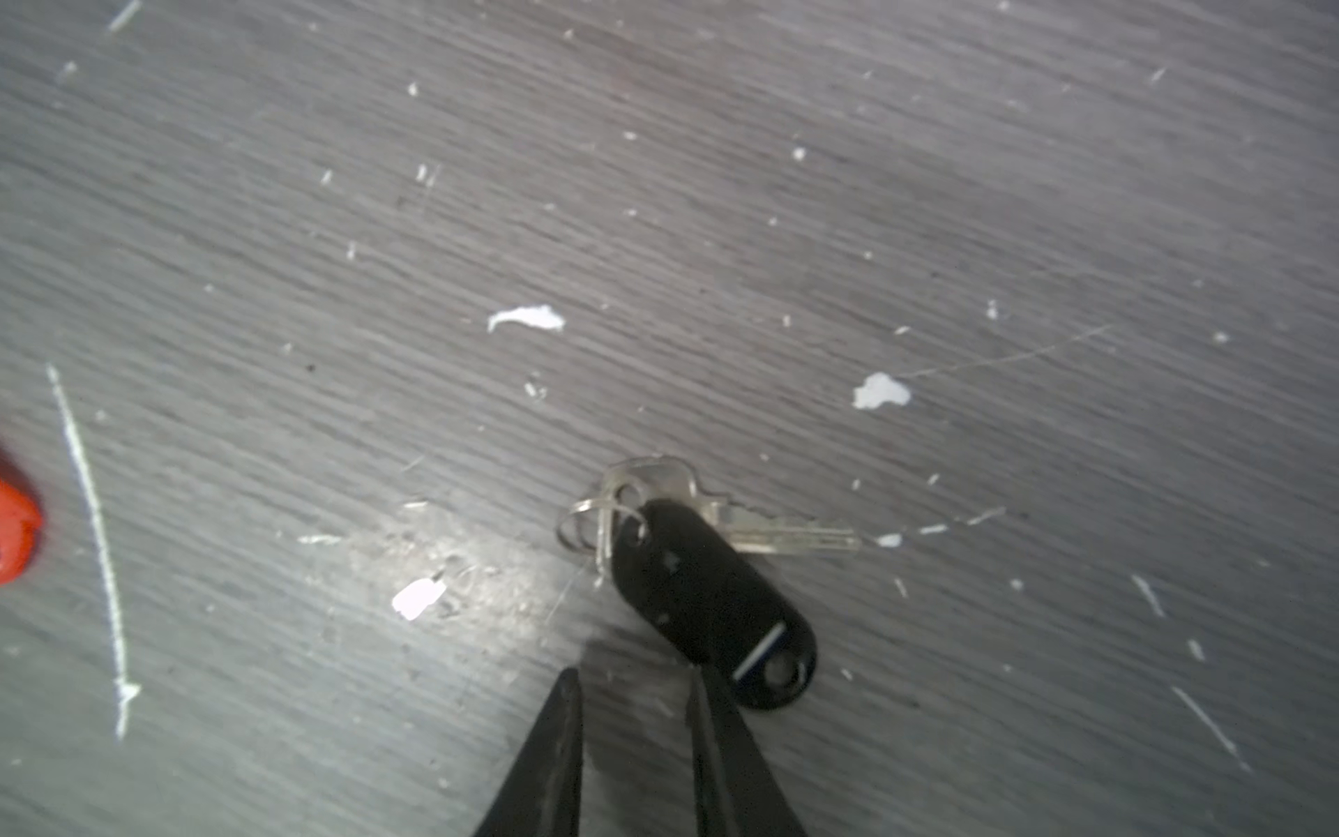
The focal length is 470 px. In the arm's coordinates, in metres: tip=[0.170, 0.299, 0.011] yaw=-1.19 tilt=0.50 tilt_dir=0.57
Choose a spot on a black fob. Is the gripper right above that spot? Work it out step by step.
Black fob: at (713, 602)
Where the gripper would land: (636, 680)
Gap right in the image ≈ 0.016 m
Gap up in the image ≈ 0.017 m
Image right, in the arm's axes = (cos(yaw), sin(yaw)) = (cos(-1.19), sin(-1.19)) = (0.372, -0.928)
Image up, in the arm's axes = (-sin(yaw), cos(yaw)) = (0.928, 0.372)
Move = gap right × image right + gap up × image up = 0.016 × (0.372, -0.928) + 0.017 × (0.928, 0.372) = (0.022, -0.009) m
New position = tip + move = (0.170, 0.299) + (0.022, -0.009) = (0.192, 0.290) m
Distance to move = √(0.022² + (-0.009)²) = 0.024 m
Lined up (within 0.02 m)? 0.024 ≥ 0.02, so no
